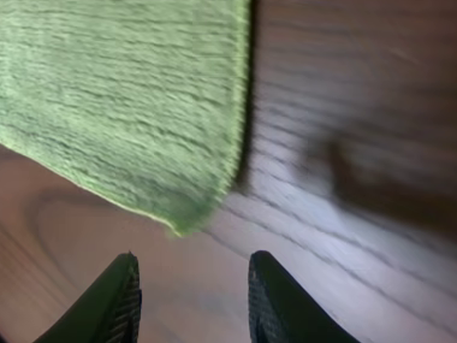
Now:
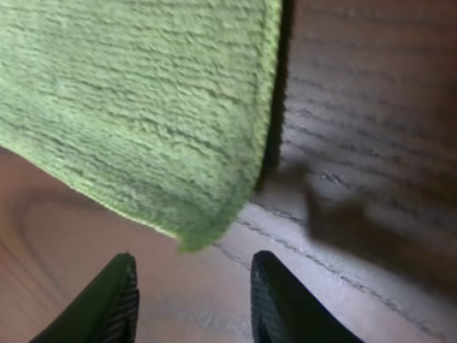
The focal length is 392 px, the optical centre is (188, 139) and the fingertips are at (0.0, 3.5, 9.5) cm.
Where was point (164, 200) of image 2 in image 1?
[158, 193]
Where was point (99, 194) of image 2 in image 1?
[102, 190]
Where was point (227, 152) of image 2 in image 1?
[209, 147]
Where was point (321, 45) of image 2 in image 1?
[282, 53]
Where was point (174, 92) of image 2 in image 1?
[163, 97]
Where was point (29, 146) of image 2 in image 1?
[39, 150]
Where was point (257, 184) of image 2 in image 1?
[237, 174]
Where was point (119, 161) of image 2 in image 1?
[119, 160]
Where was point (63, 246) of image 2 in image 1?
[73, 242]
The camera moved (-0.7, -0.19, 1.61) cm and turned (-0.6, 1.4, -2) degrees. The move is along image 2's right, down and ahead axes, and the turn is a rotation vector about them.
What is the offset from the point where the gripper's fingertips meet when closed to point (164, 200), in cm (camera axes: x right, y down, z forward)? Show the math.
Match in image 1: (158, 193)
Lens distortion: small
With the camera's turn undone = (158, 193) rotated by (0.6, -1.4, 2) degrees = (147, 188)
Parallax in x = 147 - 164 = -17 px
Pixels from centre = 147 - 188 = -41 px
Depth = (focal length * move right - pixels from centre * move ahead) / parallax = (392 * (-0.7) - (-41) * 1.61) / (-17) = (-274.4 - (-66.01)) / (-17) = -208.39 / (-17) = 12.3 cm
Right of the camera = (x - centre x) * depth / focal length = (164 - 188) * 12.3 / 392 = -0.8 cm
Down from the camera = (y - centre y) * depth / focal length = (200 - 139) * 12.3 / 392 = 1.9 cm
Offset = (right, down, depth) - fingertips = (-0.8, 1.9, 12.3) - (0.0, 3.5, 9.5) = (-0.8, -1.6, 2.8) cm
Is that point where the fingertips would close? no
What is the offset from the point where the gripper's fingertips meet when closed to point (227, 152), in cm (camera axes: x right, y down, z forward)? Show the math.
Match in image 1: (209, 147)
Lens distortion: small
With the camera's turn undone = (209, 147) rotated by (0.6, -1.4, 2) degrees = (199, 143)
Parallax in x = 199 - 227 = -28 px
Pixels from centre = 199 - 188 = 11 px
Depth = (focal length * move right - pixels from centre * move ahead) / parallax = (392 * (-0.7) - 11 * 1.61) / (-28) = (-274.4 - 17.71) / (-28) = -292.11 / (-28) = 10.4 cm
Right of the camera = (x - centre x) * depth / focal length = (227 - 188) * 10.4 / 392 = 1.0 cm
Down from the camera = (y - centre y) * depth / focal length = (152 - 139) * 10.4 / 392 = 0.3 cm
Offset = (right, down, depth) - fingertips = (1.0, 0.3, 10.4) - (0.0, 3.5, 9.5) = (1.0, -3.2, 0.9) cm
Is that point where the fingertips would close? no
